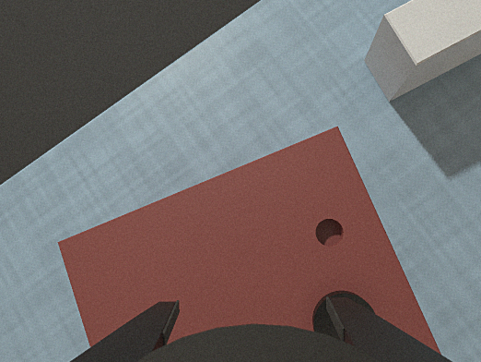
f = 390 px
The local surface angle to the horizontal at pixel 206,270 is 0°.
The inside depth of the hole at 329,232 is 0.007 meters.
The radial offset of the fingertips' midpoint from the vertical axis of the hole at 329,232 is 0.040 meters.
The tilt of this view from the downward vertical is 11°.
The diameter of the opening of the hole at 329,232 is 0.012 meters.
